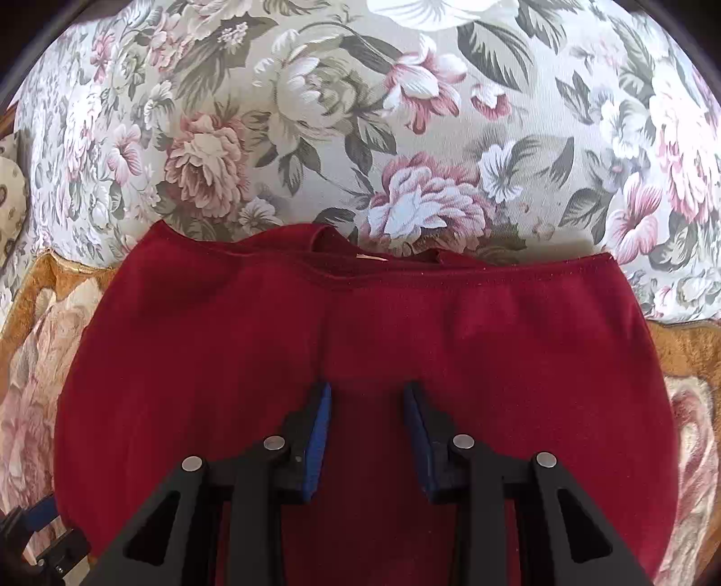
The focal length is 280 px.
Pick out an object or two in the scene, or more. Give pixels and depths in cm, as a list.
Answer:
- floral sheet (360, 112): 11.9 cm
- garment (225, 360): 12.0 cm

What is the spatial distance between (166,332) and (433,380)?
0.141 metres

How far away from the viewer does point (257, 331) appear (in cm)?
12.7

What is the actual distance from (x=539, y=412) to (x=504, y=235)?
0.104 meters

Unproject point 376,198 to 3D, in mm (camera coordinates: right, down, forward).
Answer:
(8, -70, 150)

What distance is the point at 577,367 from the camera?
10.7 centimetres

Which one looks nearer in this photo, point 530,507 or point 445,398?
point 530,507

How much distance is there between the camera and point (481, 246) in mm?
157

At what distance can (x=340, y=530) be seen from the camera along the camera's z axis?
0.278ft

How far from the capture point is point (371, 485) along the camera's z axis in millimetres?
95

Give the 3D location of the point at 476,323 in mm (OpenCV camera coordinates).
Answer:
(54, 1, 125)

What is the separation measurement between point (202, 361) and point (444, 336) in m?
0.117

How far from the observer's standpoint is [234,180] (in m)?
0.151

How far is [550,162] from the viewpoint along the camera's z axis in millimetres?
112

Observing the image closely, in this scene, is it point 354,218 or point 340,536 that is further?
point 354,218

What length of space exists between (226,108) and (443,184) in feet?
0.469

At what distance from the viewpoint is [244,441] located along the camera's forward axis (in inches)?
3.87

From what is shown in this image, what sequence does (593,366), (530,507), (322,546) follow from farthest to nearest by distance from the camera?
(593,366), (322,546), (530,507)
